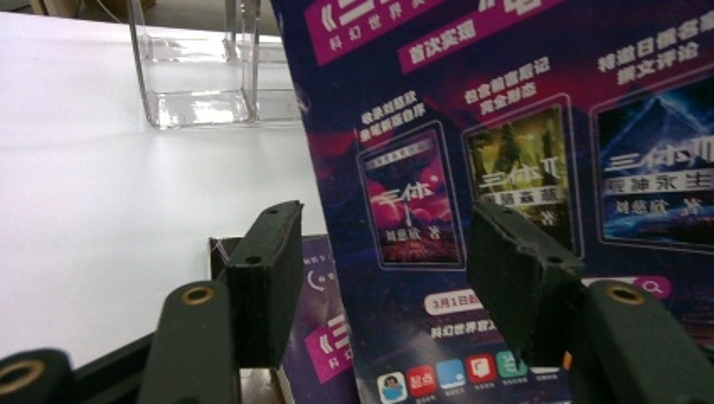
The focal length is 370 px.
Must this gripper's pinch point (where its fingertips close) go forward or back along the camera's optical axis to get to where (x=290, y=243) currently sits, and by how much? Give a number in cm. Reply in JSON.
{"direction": "back", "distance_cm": 2.4}

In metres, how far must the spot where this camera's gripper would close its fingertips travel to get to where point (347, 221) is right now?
0.059

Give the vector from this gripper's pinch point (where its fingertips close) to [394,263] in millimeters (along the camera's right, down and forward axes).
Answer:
(8, 21, 53)

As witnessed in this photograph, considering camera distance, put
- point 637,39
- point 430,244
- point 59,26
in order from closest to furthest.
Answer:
point 637,39
point 430,244
point 59,26

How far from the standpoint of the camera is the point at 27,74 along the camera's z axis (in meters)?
0.289

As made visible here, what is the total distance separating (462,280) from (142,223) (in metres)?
0.195

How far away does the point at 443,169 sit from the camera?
0.152m

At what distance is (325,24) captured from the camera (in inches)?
6.06

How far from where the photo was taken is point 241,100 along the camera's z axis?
13.00 inches

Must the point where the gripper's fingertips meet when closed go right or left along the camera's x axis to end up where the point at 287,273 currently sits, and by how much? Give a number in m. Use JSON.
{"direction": "left", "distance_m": 0.027}

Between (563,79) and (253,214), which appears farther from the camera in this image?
(253,214)

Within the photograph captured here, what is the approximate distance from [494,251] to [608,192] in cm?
7.9

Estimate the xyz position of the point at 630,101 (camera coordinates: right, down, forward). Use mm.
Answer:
(96, -35, 126)

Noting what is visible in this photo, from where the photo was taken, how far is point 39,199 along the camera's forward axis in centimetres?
22.1

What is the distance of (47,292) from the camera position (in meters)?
0.189

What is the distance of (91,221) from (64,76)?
0.160 meters

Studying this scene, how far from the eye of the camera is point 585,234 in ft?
0.459

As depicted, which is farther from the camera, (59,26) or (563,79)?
(59,26)

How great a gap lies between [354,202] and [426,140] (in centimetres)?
4.3

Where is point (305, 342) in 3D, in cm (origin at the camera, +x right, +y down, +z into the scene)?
(-2.6, 7.5, 19.3)

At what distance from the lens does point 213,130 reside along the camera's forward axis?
298 millimetres

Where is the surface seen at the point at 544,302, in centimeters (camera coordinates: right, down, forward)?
(3.6, 1.9, 6.9)

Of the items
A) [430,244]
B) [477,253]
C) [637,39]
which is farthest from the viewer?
[430,244]

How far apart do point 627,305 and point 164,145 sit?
0.961 ft

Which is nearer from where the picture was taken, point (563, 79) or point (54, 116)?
point (563, 79)

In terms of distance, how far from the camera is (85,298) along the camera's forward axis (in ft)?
0.628

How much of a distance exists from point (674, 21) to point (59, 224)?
30.3 cm
